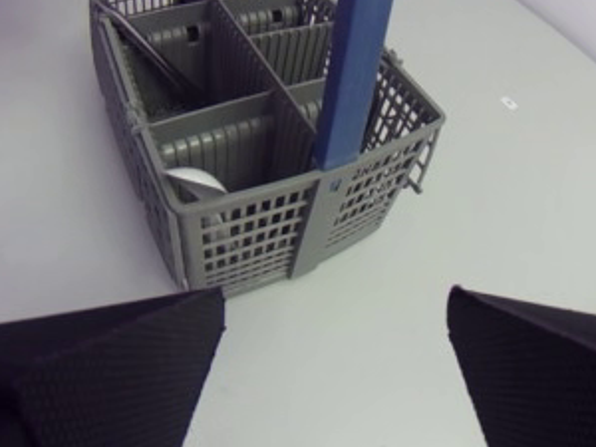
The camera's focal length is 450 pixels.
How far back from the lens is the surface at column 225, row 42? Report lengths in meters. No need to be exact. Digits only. 0.27
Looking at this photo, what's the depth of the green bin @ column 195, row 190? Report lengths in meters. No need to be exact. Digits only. Not in this picture.
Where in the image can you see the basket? column 253, row 235
